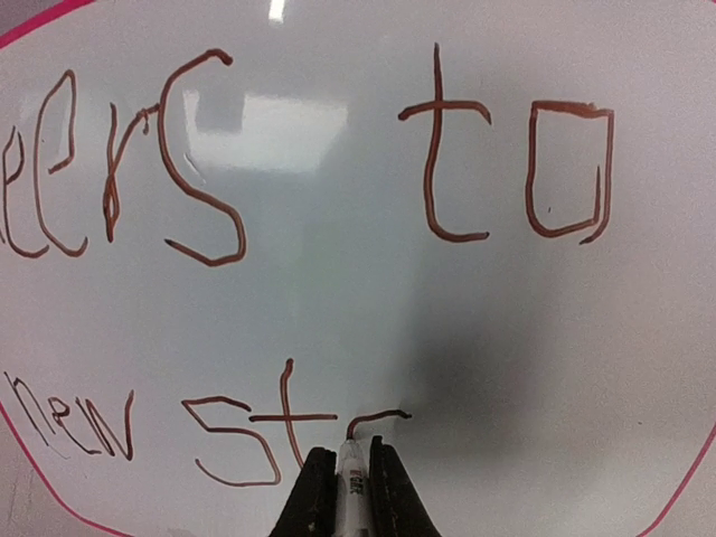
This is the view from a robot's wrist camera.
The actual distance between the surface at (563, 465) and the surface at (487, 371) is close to 7.5 cm.
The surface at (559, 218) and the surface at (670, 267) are 5.5 cm apart.
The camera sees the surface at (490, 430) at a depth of 13.5 cm.
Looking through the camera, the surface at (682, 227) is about 10.2 cm away.
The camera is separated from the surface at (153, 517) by 18.2 cm.
